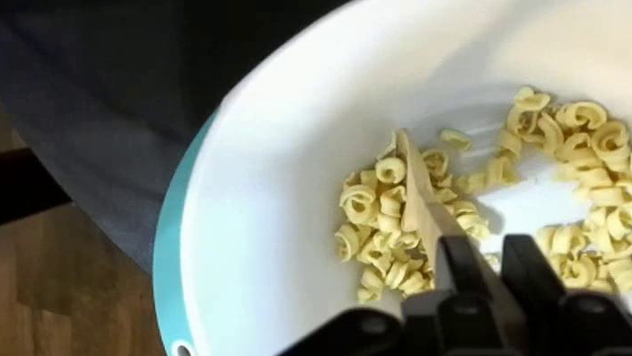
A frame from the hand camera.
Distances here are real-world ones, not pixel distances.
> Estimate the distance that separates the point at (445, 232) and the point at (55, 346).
1.814 m
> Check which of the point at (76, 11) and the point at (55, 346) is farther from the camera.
the point at (55, 346)
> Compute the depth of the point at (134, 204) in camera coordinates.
0.549 m
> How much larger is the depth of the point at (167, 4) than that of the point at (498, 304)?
0.366 m
